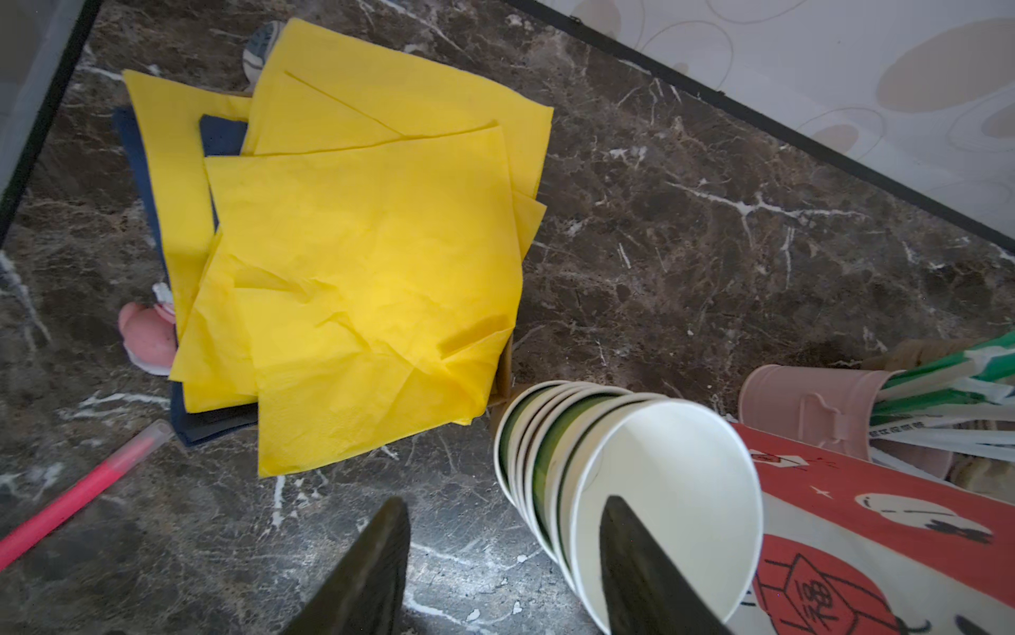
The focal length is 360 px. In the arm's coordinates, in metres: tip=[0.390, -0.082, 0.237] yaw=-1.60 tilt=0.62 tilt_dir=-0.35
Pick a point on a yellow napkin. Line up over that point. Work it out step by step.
Yellow napkin: at (375, 236)
Where the gripper would land: (452, 421)
Gap right in the image ≈ -0.057 m
Gap up in the image ≈ 0.122 m
Image right, in the arm's axes = (cos(yaw), sin(yaw)) = (cos(-1.60), sin(-1.60)) = (-0.029, -1.000)
Image up, in the arm's axes = (-sin(yaw), cos(yaw)) = (1.000, -0.029)
Move = gap right · image right + gap up · image up = -0.057 · (-0.029, -1.000) + 0.122 · (1.000, -0.029) = (0.124, 0.053) m
Target = tip + move = (0.390, -0.082) + (0.124, 0.053) = (0.514, -0.029) m
Length of the move = √(0.124² + 0.053²) = 0.135 m
Already lined up (within 0.02 m)? 0.135 ≥ 0.02, so no
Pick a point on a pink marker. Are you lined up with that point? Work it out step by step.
Pink marker: at (135, 451)
Where the gripper would land: (452, 421)
Gap right in the image ≈ -0.220 m
Gap up in the image ≈ -0.020 m
Image right, in the arm's axes = (cos(yaw), sin(yaw)) = (cos(-1.60), sin(-1.60)) = (-0.029, -1.000)
Image up, in the arm's axes = (-sin(yaw), cos(yaw)) = (1.000, -0.029)
Move = gap right · image right + gap up · image up = -0.220 · (-0.029, -1.000) + (-0.020) · (1.000, -0.029) = (-0.014, 0.221) m
Target = tip + move = (0.390, -0.082) + (-0.014, 0.221) = (0.376, 0.139) m
Length of the move = √((-0.014)² + 0.221²) = 0.221 m
Lined up (within 0.02 m)? 0.221 ≥ 0.02, so no
